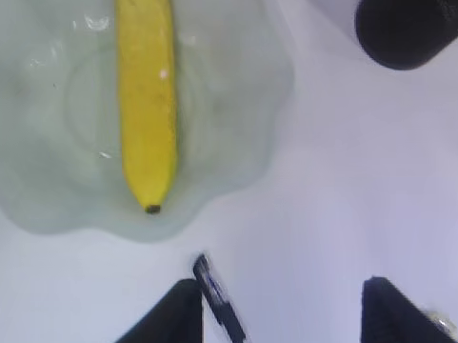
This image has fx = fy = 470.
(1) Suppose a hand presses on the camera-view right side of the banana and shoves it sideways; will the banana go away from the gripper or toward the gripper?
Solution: away from the gripper
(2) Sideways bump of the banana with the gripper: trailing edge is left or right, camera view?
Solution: right
